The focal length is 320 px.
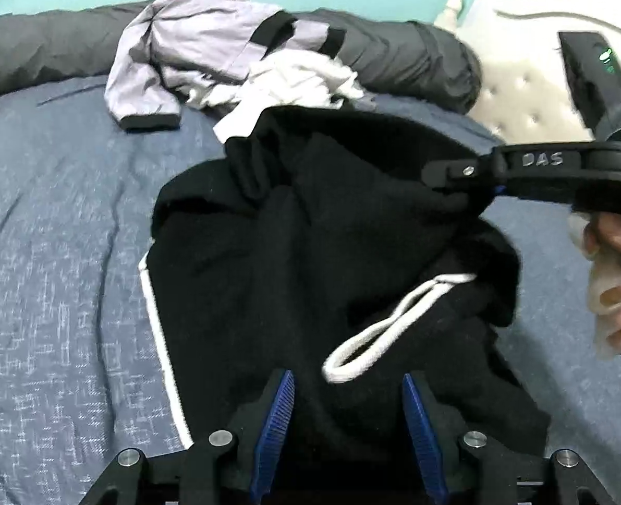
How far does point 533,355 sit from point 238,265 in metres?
0.30

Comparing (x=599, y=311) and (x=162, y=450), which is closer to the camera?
(x=599, y=311)

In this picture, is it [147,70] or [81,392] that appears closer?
[81,392]

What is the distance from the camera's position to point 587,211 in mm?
103

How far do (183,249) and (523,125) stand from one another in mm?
923

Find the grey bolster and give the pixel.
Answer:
[23,56]

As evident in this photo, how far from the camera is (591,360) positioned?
271 mm

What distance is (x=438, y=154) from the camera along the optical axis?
17.7cm

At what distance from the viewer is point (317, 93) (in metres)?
0.48

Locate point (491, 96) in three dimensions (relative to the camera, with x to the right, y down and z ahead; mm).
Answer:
(537, -508, 795)

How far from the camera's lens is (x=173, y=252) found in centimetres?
23.3

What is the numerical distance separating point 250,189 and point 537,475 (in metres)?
0.26

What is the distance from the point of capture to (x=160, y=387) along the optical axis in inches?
6.93

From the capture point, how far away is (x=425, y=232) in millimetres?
166

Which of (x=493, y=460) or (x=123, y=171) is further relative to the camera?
(x=123, y=171)

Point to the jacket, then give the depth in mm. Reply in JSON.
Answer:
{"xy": [190, 61], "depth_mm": 458}

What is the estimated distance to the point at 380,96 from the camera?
0.80 metres

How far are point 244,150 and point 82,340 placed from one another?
207 millimetres

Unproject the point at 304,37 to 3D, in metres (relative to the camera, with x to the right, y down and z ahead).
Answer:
(-0.023, -0.389, 0.484)
